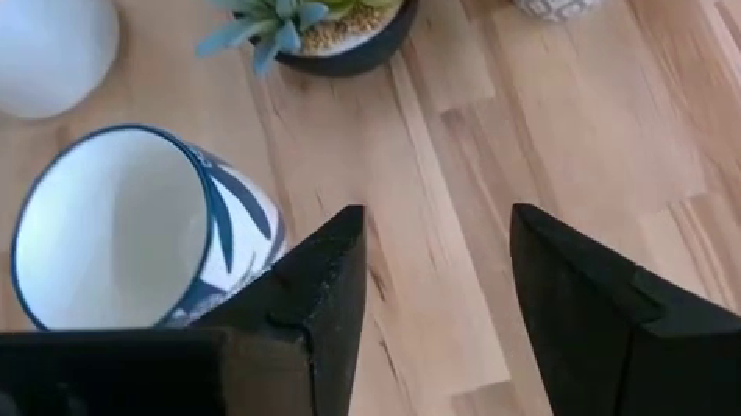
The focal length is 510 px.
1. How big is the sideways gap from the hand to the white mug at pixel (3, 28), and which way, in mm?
left: 210
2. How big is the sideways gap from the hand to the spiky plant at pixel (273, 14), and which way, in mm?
left: 66
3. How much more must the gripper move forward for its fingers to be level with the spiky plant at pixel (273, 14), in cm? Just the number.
13.9
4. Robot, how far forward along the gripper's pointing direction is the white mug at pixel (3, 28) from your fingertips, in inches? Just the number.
6.4
